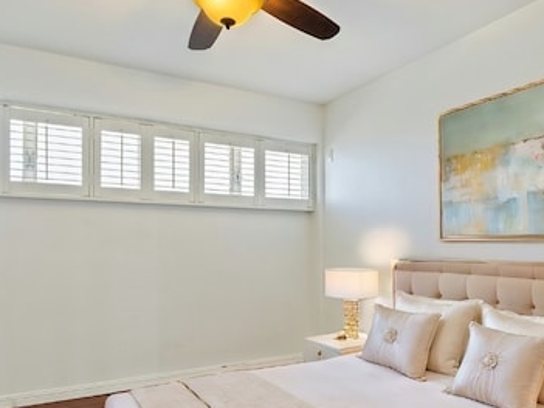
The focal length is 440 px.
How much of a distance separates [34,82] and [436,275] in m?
3.39

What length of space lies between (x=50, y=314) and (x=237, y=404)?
2.36m

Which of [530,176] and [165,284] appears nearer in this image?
[530,176]

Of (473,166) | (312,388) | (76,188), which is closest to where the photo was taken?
(312,388)

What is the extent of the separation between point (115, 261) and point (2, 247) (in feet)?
2.72

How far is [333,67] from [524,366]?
2.76 meters

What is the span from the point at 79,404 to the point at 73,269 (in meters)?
1.10

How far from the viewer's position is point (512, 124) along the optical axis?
275 cm

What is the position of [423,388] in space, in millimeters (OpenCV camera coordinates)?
(819, 991, 2214)

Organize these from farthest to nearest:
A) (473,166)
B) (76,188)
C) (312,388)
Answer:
(76,188), (473,166), (312,388)

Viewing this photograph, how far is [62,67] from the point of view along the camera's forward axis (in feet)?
12.4

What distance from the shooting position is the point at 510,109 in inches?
109

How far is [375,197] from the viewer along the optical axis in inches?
155

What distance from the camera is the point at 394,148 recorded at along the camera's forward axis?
12.3ft

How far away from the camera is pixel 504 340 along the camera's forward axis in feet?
6.60

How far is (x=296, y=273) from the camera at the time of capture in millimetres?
4699

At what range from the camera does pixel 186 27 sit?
10.5ft

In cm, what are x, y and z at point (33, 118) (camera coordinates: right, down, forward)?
(-189, -66, 377)

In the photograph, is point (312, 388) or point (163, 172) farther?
point (163, 172)

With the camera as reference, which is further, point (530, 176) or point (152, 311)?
point (152, 311)

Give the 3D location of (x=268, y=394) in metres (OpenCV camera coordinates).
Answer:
(-0.01, 0.94, 2.09)

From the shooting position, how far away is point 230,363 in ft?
14.0

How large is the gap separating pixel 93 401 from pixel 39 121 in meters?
2.32
